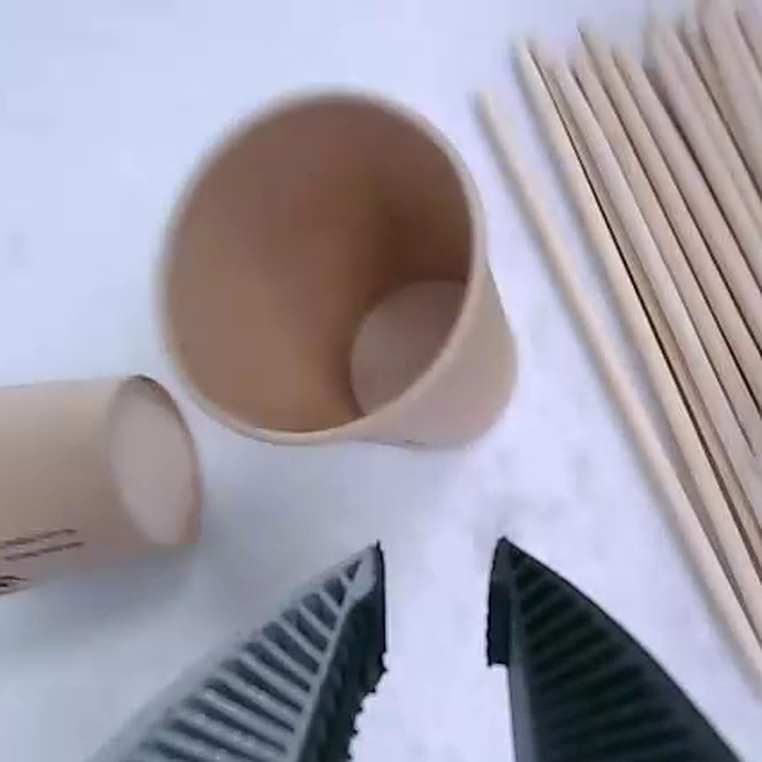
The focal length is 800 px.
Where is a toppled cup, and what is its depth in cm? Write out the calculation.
Position in the image: (13, 484)
Opposite edges: (20, 386), (34, 582)
Span in pixels = √((34 - 20)² + (582 - 386)²) = 196 px
Physical span ≈ 6.3 cm
Depth = focal length · physical span / span in pixels = 800 · 6.3 / 196 = 25.7 cm
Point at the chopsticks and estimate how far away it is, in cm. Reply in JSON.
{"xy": [739, 338], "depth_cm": 22.9}
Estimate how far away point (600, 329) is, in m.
0.245
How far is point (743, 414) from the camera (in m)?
0.226
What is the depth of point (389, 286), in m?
0.255
